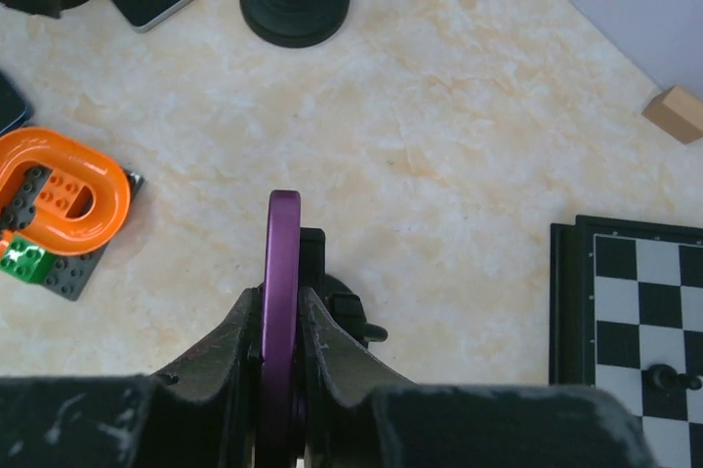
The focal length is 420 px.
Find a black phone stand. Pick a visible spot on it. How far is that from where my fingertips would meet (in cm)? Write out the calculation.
Where the fingertips would meet: at (281, 295), depth ≈ 14.9 cm
Black phone stand: at (294, 23), depth ≈ 41.0 cm
Forward = object depth − fingertip depth = 41.0 − 14.9 = 26.1 cm
Right of the fingertips ≈ 0.5 cm
Down from the fingertips ≈ -22.9 cm
Straight-line distance = √(forward² + right² + down²) = √(26.1² + 0.5² + (-22.9)²) = 34.7 cm
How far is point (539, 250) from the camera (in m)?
0.39
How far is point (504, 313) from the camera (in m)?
0.38
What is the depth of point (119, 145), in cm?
40.2
